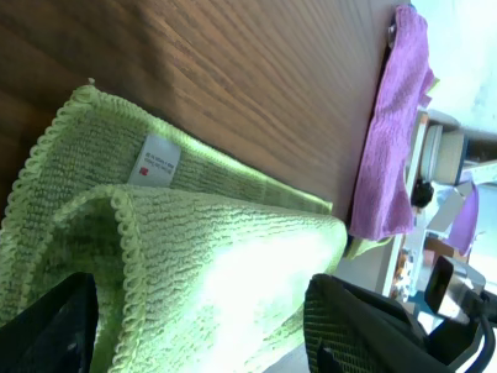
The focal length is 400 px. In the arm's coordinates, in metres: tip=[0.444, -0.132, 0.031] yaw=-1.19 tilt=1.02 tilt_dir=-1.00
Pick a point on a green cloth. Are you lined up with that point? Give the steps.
Green cloth: pixel (202, 251)
Where the gripper would land if it went straight down: (162, 281)
Offset right in the image ≈ 0.022 m
Offset up in the image ≈ -0.002 m
Image right, in the arm's axes = (cos(yaw), sin(yaw)) = (cos(-1.19), sin(-1.19)) = (0.372, -0.928)
Image up, in the arm's axes = (-sin(yaw), cos(yaw)) = (0.928, 0.372)
Move = offset right × image right + offset up × image up = 0.022 × (0.372, -0.928) + (-0.002) × (0.928, 0.372) = (0.006, -0.021) m
Goal = tip + move = (0.444, -0.132) + (0.006, -0.021) = (0.450, -0.153) m
Length of the move = √(0.006² + (-0.021)²) = 0.022 m
Lined up (within 0.02 m)? 0.022 ≥ 0.02, so no
